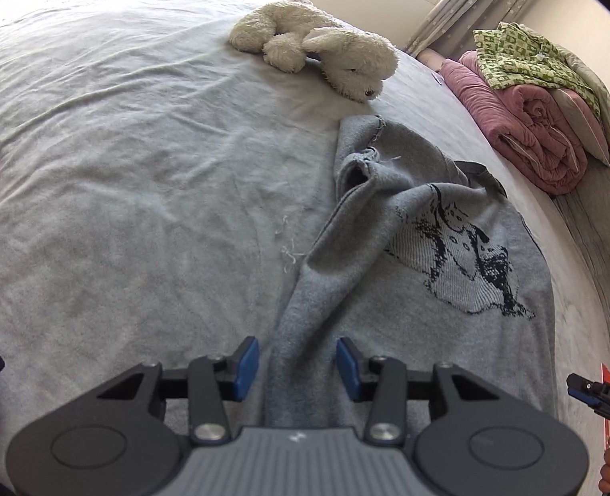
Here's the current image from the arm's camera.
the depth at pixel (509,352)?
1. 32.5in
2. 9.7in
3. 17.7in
2
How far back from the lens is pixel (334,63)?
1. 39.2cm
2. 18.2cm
1
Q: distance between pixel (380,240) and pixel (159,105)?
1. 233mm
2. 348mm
1
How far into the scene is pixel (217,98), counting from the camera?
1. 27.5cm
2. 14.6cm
1
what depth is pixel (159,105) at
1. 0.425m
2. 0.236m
2
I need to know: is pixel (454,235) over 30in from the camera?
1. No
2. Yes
1
